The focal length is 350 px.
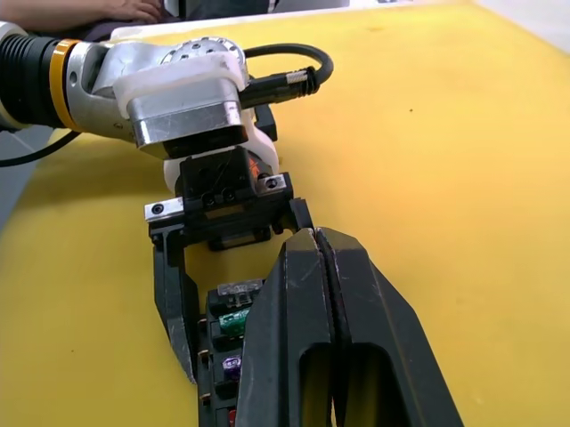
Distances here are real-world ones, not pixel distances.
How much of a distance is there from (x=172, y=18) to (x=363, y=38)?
31.66 inches

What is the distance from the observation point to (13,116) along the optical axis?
0.210 m

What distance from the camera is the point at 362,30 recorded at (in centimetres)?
45.1

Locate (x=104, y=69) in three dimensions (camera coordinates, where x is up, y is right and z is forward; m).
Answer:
(0.084, -0.106, 0.203)

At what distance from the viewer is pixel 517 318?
16.7 centimetres

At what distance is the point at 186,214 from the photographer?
0.166 metres

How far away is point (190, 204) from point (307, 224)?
2.27 inches

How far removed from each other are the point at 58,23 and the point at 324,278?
1.089 meters

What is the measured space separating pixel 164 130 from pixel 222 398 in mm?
106

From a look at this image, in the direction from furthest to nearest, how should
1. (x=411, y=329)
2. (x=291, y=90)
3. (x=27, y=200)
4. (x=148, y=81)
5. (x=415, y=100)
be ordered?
1. (x=415, y=100)
2. (x=27, y=200)
3. (x=291, y=90)
4. (x=148, y=81)
5. (x=411, y=329)

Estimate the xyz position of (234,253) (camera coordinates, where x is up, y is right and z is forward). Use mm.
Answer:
(-25, -30, 207)

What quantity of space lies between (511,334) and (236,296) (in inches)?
5.16

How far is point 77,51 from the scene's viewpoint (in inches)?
7.89

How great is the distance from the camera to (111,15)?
2.880ft

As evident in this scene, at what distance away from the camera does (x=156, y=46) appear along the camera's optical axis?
0.683 feet

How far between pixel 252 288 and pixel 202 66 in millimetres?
96

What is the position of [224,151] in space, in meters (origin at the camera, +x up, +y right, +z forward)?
(0.029, -0.029, 0.169)

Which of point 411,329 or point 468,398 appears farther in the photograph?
point 468,398

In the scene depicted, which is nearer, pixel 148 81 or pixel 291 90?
pixel 148 81

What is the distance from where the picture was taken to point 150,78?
0.132 m

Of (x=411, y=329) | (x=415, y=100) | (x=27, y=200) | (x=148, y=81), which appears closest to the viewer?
(x=411, y=329)

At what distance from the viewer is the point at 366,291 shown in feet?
0.223

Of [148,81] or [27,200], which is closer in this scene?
[148,81]
